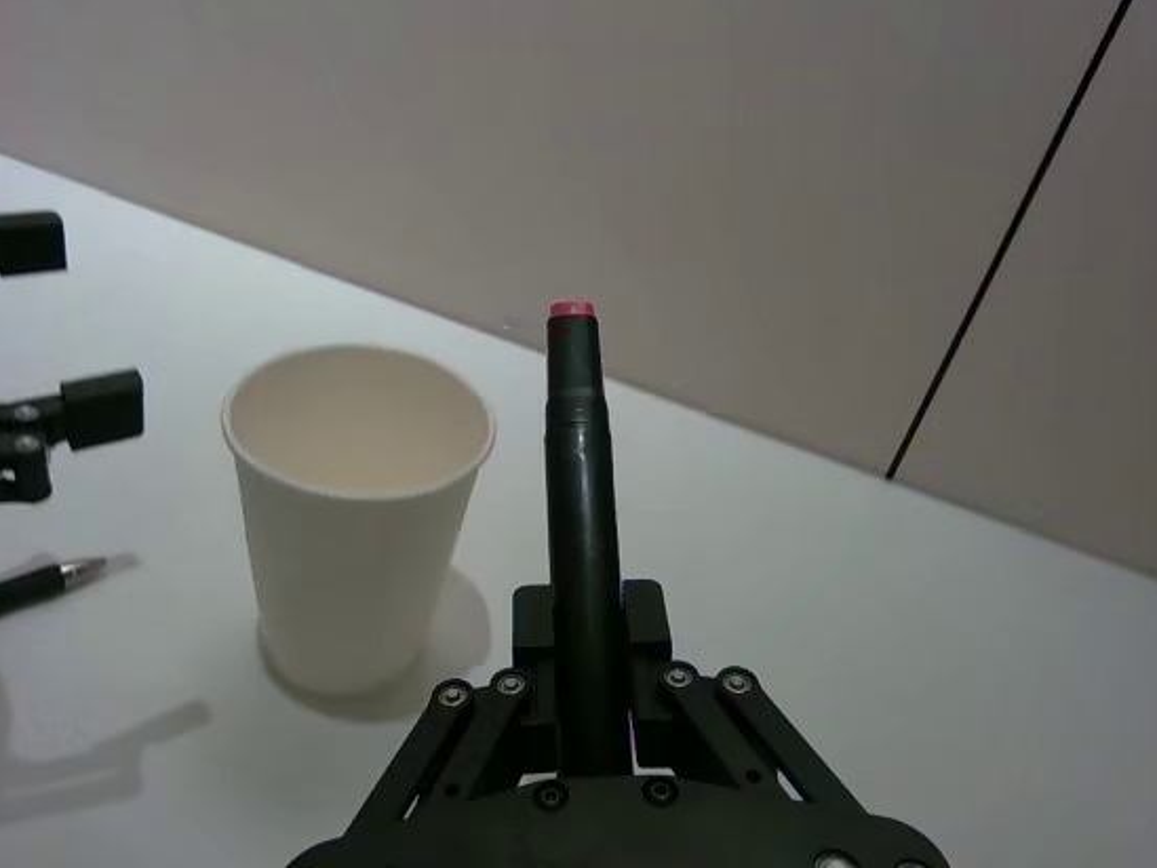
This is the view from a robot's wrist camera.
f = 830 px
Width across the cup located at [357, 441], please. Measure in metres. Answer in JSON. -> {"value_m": 0.071}
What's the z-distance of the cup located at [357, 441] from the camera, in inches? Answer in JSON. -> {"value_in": 12.4}
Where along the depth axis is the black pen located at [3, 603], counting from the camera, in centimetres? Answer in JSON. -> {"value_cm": 30.5}
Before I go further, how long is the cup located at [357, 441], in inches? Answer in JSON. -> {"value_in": 5.0}
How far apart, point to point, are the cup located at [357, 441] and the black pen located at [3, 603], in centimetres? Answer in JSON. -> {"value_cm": 14.3}
